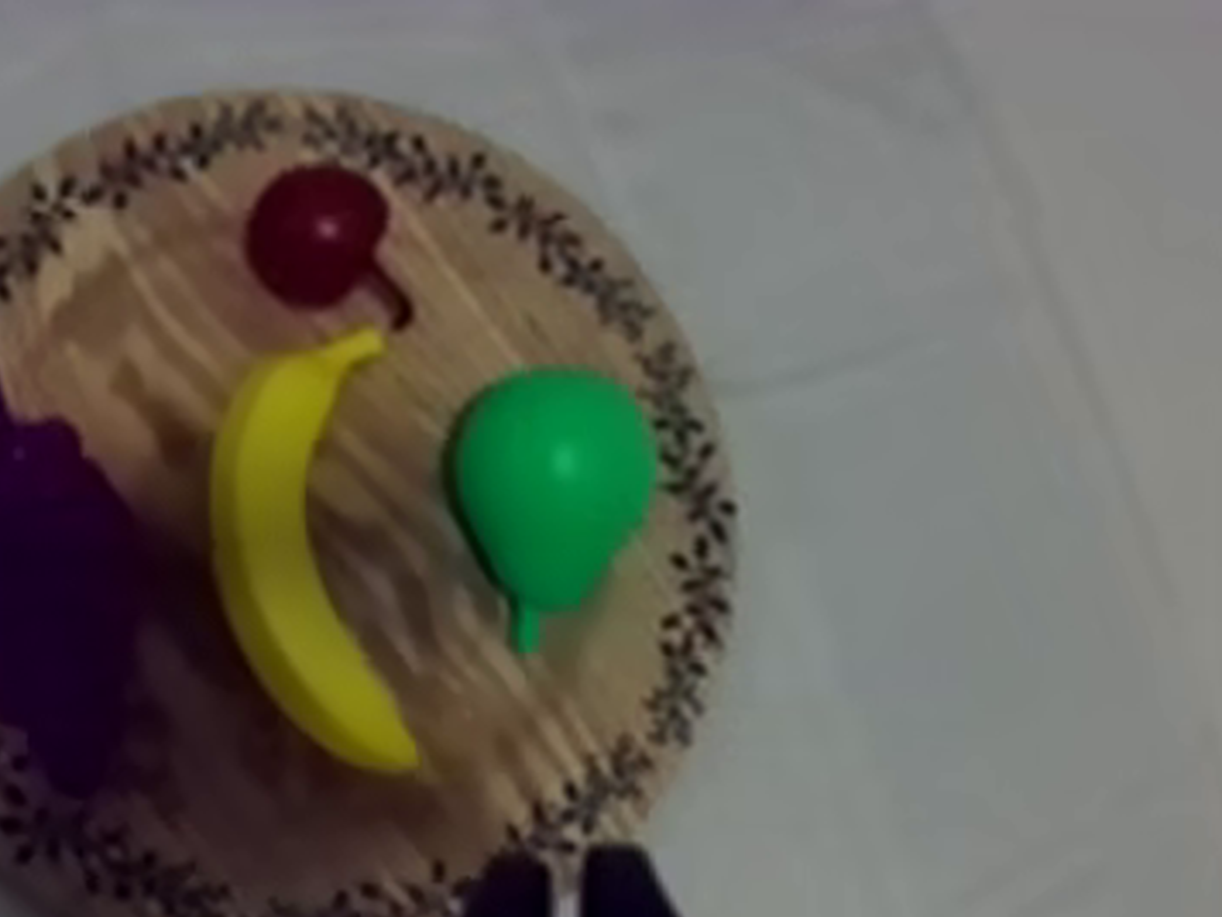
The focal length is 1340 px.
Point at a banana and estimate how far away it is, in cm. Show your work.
Position in the image: (293, 551)
Opposite edges: (290, 351), (323, 748)
Apparent size = √((323 − 290)² + (748 − 351)²) = 398 px
True size ≈ 12.5 cm
Distance from the camera = focal length × true size ÷ apparent size = 1340 × 12.5 ÷ 398 = 42.1 cm
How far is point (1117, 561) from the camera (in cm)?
56.4
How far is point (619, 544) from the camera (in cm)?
43.0
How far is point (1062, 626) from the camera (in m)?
0.546
